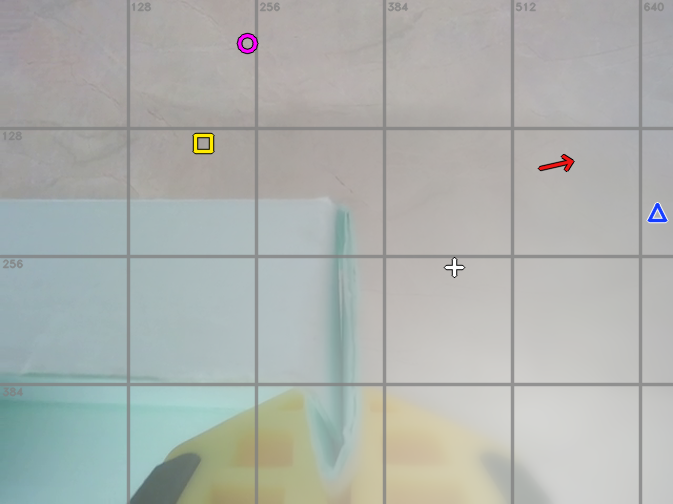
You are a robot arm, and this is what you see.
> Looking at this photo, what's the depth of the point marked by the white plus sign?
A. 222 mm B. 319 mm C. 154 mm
A.
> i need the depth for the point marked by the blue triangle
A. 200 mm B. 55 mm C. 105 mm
A.
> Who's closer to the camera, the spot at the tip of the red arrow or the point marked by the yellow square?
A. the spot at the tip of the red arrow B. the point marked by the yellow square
A.
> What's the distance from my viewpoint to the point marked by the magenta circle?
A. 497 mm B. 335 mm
B.
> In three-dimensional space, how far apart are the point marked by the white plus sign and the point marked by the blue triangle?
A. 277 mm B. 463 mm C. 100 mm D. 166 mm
C.
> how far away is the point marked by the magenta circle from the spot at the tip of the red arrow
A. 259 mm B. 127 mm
A.
